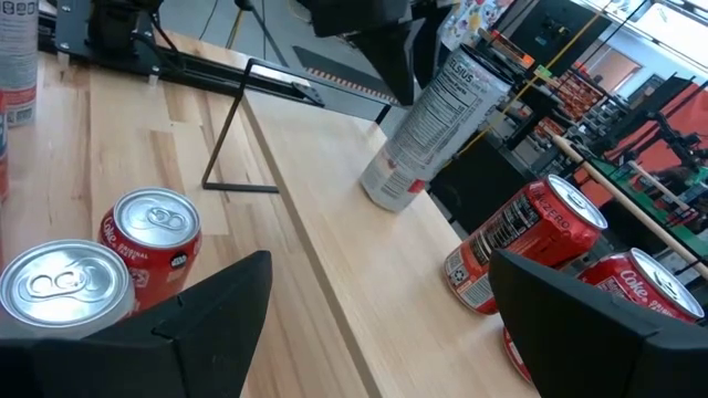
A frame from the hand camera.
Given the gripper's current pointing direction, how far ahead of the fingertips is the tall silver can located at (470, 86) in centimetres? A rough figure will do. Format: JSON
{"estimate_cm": 18}
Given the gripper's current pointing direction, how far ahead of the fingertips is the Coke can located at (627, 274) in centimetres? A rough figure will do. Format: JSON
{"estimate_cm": 11}
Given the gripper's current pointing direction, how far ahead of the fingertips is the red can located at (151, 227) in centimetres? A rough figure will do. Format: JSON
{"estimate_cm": 12}
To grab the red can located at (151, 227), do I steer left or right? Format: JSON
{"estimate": "left"}
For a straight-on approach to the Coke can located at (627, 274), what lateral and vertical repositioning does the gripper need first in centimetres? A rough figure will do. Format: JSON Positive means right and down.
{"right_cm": 17, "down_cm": 7}
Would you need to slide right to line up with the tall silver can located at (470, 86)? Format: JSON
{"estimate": true}
